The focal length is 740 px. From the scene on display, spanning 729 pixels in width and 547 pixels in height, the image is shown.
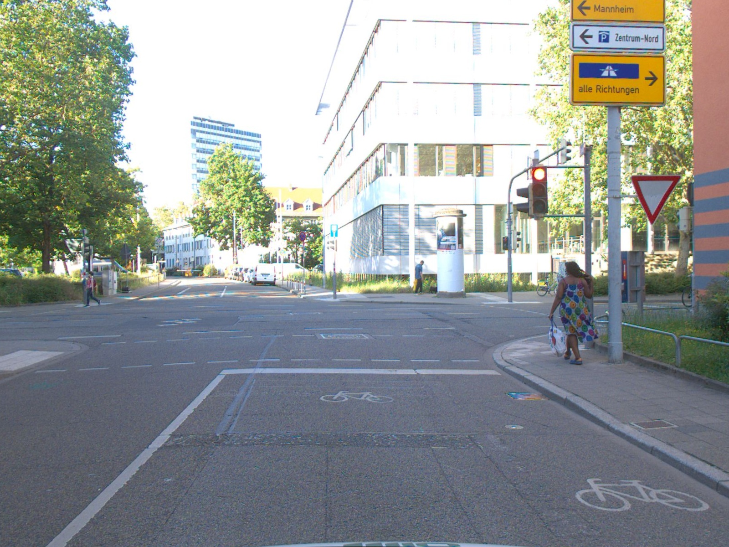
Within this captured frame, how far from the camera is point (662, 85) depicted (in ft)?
36.8

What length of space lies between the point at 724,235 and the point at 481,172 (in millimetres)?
32277

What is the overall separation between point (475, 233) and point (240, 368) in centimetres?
3777

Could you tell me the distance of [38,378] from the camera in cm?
1163

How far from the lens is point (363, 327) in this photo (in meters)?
19.0

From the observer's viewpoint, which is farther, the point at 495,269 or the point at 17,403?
the point at 495,269

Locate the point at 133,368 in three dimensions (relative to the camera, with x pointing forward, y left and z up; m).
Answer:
(12.24, 3.84, -1.50)

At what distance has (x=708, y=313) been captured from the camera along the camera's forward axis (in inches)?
463

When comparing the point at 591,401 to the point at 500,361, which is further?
the point at 500,361

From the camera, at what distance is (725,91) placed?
1617cm

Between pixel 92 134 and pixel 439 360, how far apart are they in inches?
991

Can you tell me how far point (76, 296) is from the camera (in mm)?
37618

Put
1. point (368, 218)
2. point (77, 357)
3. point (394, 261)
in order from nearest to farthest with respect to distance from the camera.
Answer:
point (77, 357) → point (394, 261) → point (368, 218)

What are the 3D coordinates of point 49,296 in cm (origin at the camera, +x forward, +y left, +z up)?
(3542, 1518, -105)

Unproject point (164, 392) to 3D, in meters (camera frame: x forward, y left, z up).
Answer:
(9.63, 2.62, -1.49)

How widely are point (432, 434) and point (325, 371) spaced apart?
4.23 meters

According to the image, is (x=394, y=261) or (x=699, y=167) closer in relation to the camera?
(x=699, y=167)

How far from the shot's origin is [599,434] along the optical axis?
7210 millimetres

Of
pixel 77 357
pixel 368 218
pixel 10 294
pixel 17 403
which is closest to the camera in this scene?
pixel 17 403

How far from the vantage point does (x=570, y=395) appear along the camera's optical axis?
8991 mm

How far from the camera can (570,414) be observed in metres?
8.17

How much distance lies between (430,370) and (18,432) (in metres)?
6.01

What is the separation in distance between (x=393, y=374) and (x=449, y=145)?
125ft
